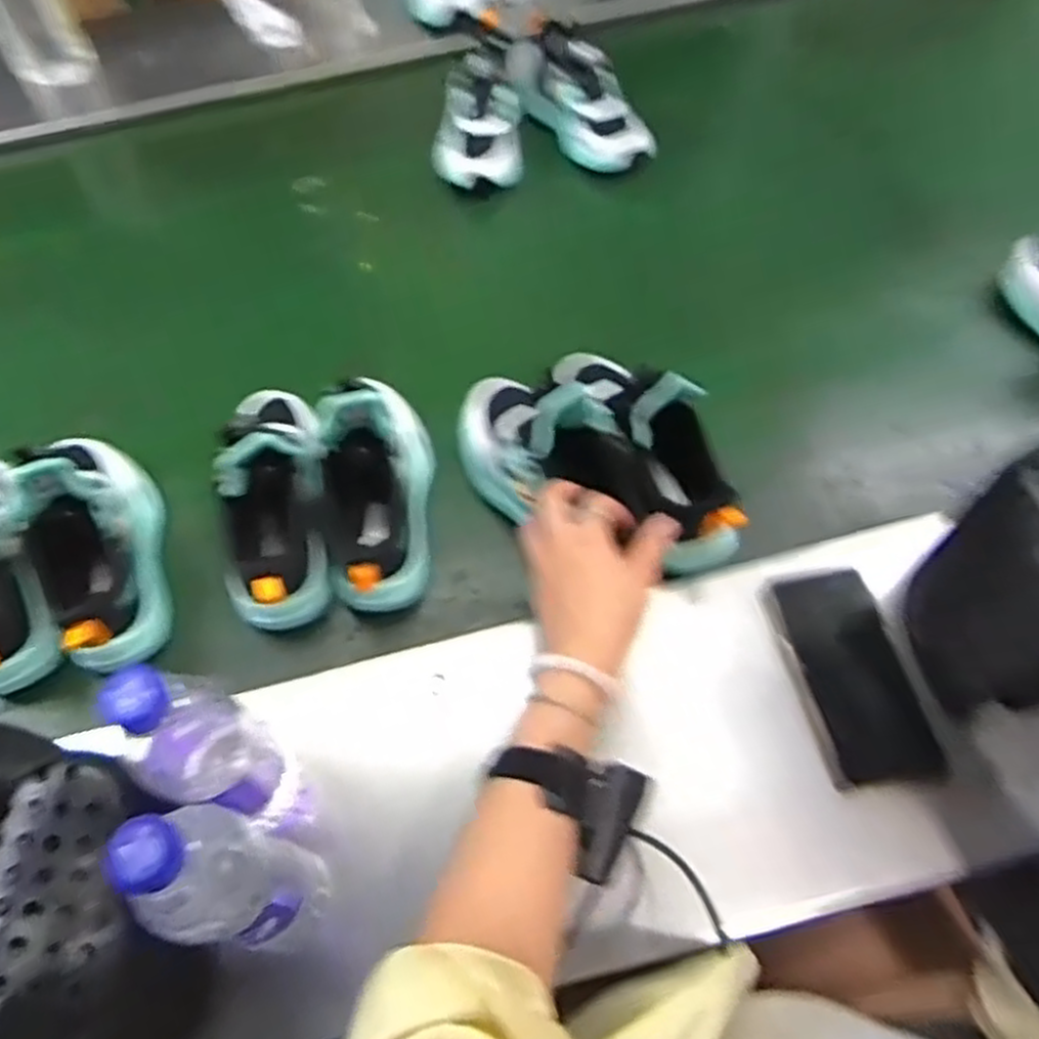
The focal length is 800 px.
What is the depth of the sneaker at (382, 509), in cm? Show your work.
Opposite edges: (369, 378), (387, 615)
Physical size across the line of sight ≈ 19.1 cm
Apparent size = sqrt((387 - 369)^2 + (615 - 378)^2) = 238 px
Distance = focal length * physical size / apparent size = 800 * 19.1 / 238 = 64.2 cm
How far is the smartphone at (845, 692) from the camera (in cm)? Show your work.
Opposite edges: (810, 575), (895, 782)
Physical size across the line of sight ≈ 16.8 cm
Apparent size = sqrt((895 - 810)^2 + (782 - 575)^2) = 224 px
Distance = focal length * physical size / apparent size = 800 * 16.8 / 224 = 60.0 cm
